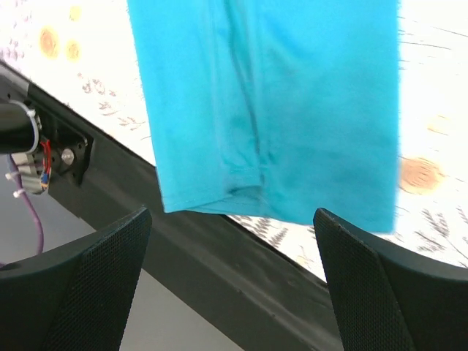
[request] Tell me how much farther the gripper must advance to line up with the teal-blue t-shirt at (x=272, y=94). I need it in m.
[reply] 0.113
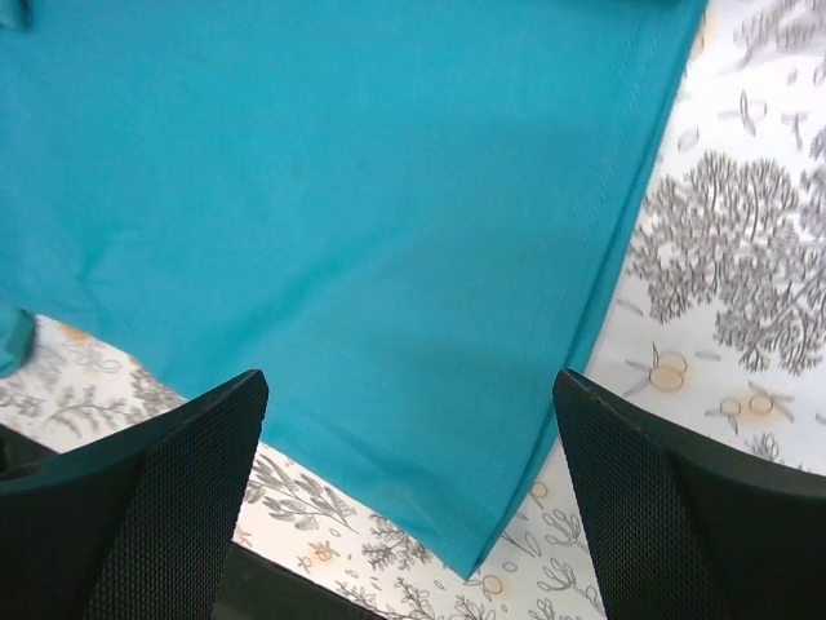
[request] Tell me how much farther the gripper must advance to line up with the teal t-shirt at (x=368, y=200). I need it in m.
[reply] 0.104
